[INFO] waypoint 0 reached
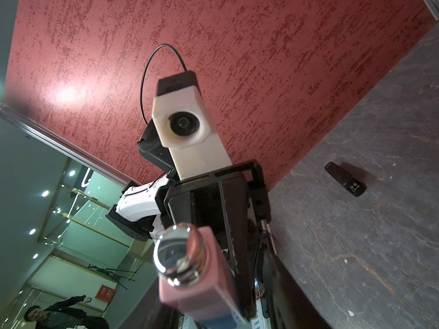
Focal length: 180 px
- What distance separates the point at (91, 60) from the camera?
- 57.5cm.
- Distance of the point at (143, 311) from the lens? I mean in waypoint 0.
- 6.3cm.
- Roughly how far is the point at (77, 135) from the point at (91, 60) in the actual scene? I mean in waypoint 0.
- 26.6cm.
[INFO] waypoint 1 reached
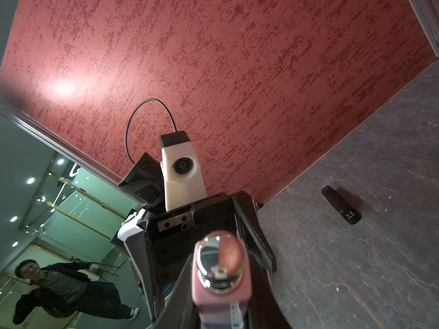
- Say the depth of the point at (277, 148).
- 67.7cm.
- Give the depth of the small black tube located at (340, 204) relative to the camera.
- 42.3cm.
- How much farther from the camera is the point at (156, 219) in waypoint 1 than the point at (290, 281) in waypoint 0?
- 13.9cm.
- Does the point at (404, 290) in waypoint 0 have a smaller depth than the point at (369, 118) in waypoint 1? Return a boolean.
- True
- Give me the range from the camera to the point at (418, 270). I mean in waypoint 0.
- 27.9cm.
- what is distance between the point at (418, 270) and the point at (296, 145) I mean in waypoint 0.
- 46.6cm.
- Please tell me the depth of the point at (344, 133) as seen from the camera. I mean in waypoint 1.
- 64.8cm.
